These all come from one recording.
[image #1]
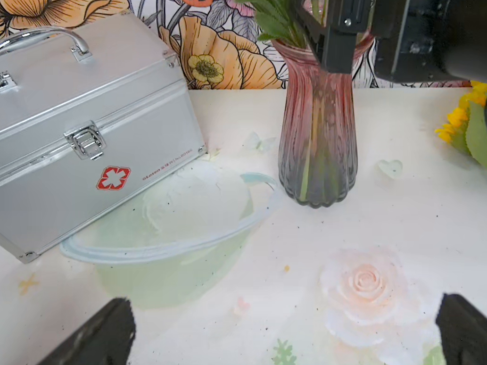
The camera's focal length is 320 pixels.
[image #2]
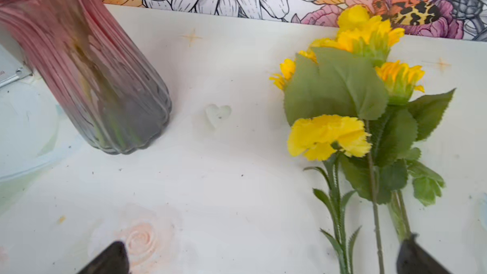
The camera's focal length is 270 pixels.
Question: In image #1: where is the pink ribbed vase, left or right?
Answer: right

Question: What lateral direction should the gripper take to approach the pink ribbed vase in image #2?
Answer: left

